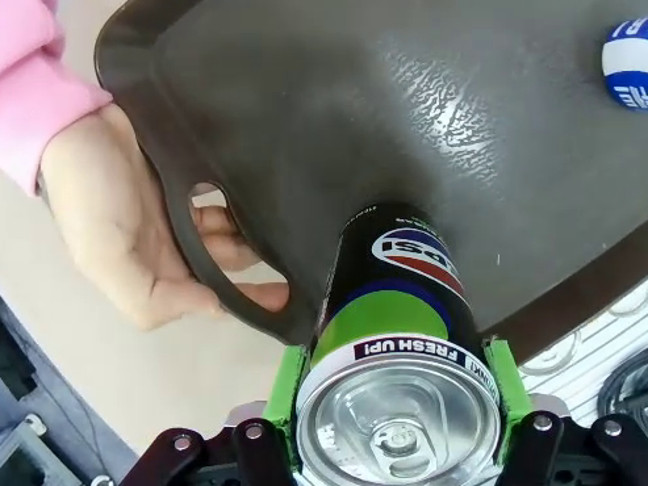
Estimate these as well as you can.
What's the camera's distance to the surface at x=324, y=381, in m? 0.108 m
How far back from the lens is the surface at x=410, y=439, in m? 0.110 m
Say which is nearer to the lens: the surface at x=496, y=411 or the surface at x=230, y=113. The surface at x=496, y=411
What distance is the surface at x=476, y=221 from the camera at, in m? 0.268 m
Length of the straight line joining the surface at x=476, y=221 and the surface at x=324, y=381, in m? 0.188 m
